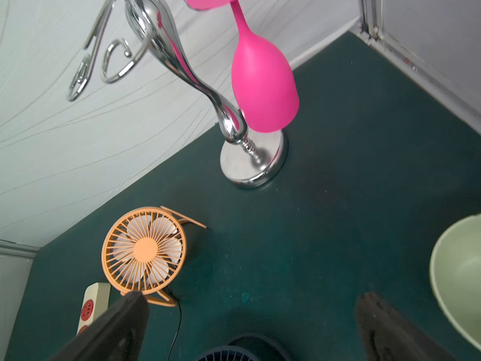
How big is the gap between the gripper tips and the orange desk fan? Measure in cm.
It measures 31.8 centimetres.

